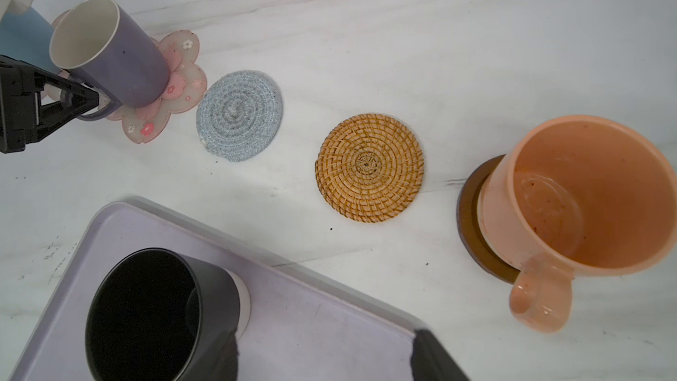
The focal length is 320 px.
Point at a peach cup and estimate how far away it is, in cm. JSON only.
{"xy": [580, 201], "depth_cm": 25.2}
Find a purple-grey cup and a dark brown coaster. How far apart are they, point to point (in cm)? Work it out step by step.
Purple-grey cup: at (112, 55), depth ≈ 32.4 cm
Dark brown coaster: at (469, 215), depth ≈ 28.1 cm
Difference in the image plane ≈ 37.6 cm
Depth difference = 32.4 - 28.1 = 4.3 cm
Distance = √(difference in the image plane² + depth difference²) = √(37.6² + 4.3²) = 37.8 cm
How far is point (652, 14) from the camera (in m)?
0.314
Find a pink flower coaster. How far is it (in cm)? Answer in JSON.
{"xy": [179, 93], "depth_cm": 39.9}
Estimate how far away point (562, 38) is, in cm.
32.5
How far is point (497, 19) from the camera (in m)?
0.346
